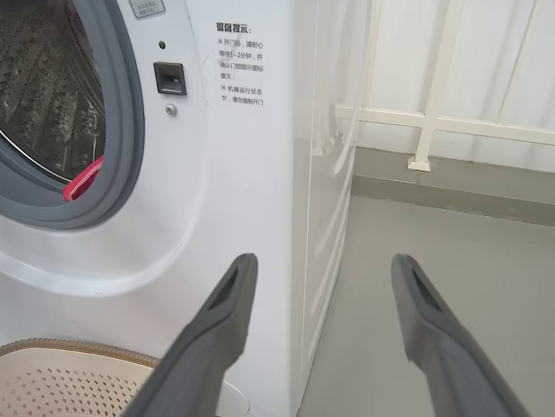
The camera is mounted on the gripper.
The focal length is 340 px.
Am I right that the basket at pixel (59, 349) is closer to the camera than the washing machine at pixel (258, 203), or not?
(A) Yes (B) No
(B) No
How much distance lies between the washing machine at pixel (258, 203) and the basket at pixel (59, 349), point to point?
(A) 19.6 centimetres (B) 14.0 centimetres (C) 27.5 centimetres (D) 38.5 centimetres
(D) 38.5 centimetres
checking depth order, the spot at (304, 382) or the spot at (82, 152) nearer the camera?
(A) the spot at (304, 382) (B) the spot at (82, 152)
(A) the spot at (304, 382)
